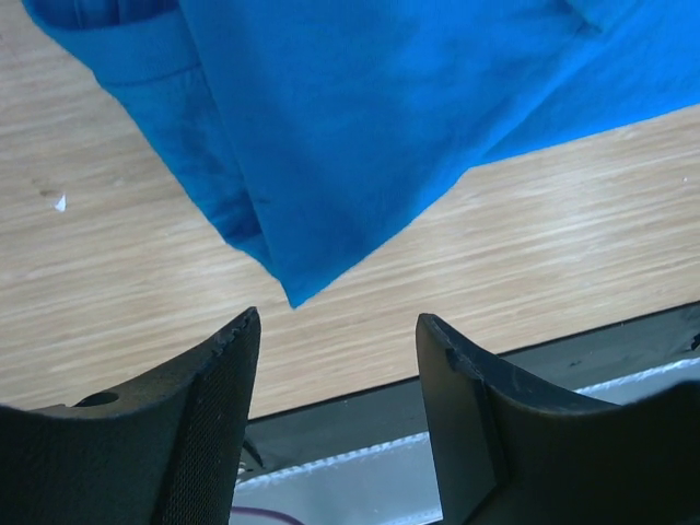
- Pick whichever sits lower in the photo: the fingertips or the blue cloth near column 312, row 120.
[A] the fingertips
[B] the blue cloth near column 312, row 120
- A
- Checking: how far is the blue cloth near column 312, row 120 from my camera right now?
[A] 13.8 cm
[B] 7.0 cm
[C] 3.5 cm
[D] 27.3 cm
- A
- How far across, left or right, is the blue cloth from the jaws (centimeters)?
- Left by 0.9 cm
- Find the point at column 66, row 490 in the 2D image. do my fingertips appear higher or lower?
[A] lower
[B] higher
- B
